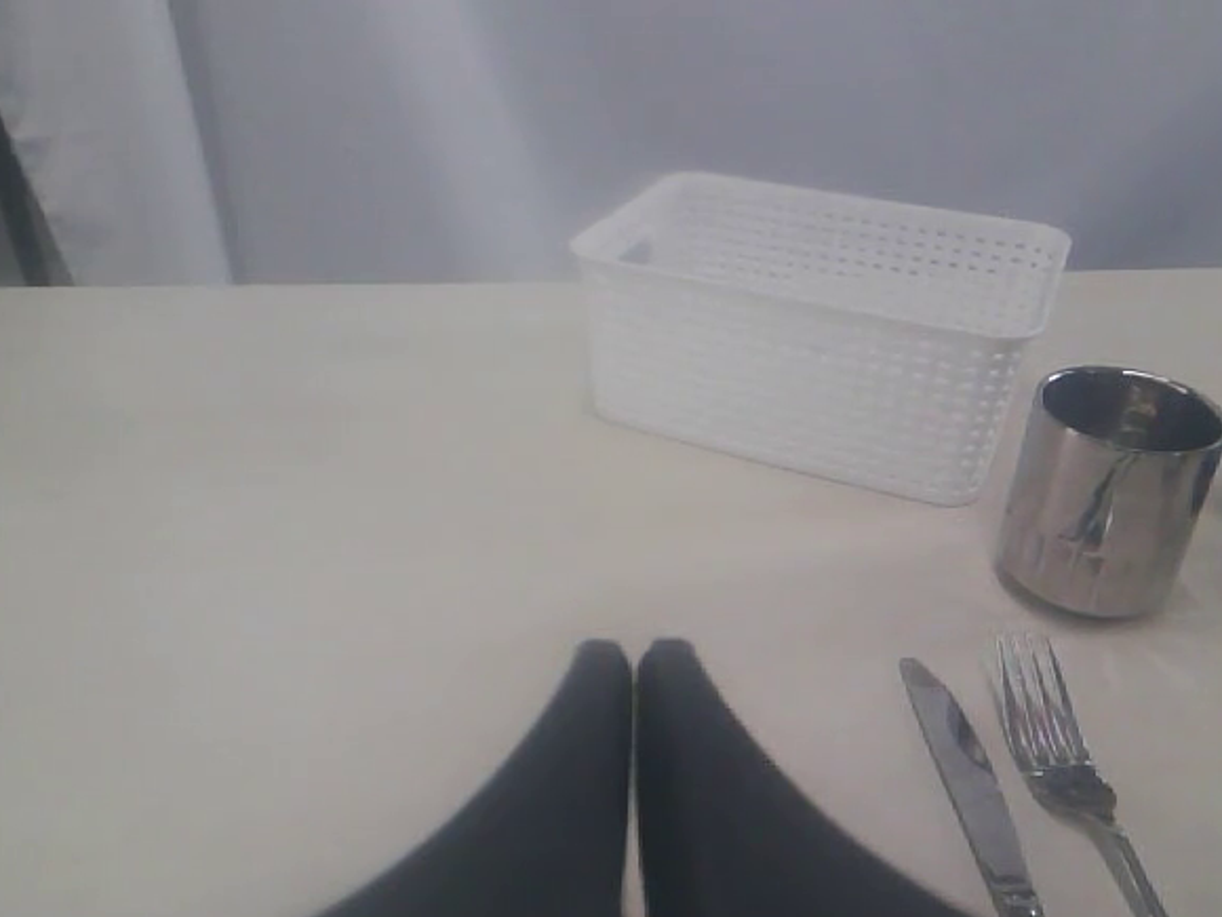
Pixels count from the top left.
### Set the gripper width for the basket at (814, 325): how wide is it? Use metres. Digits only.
0.198

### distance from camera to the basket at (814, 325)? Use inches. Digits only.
17.6

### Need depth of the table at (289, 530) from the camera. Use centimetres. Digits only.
45.8

